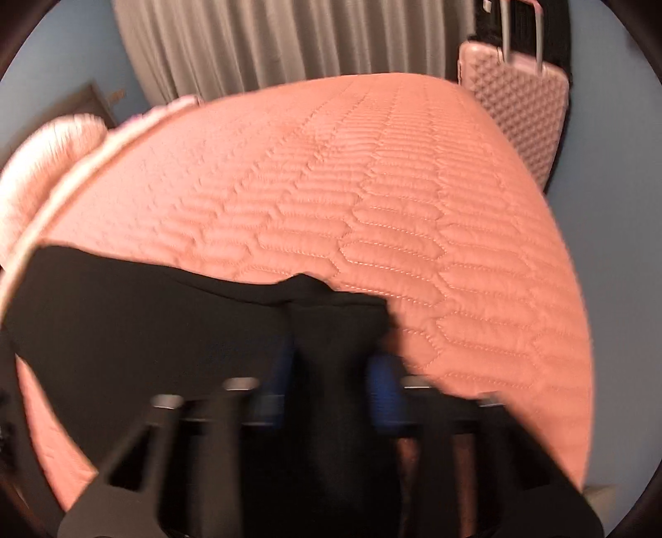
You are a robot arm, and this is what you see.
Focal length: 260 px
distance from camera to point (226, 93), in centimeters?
Point (226, 93) sits about 107.2 cm away.
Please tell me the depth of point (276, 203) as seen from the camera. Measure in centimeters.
It's about 16.3 cm away.
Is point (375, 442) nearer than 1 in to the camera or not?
no
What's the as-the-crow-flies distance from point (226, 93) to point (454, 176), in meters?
Close to 1.431 m.
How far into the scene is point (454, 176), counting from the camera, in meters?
Somewhere near 0.155 m.
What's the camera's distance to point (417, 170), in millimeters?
164 mm, roughly.
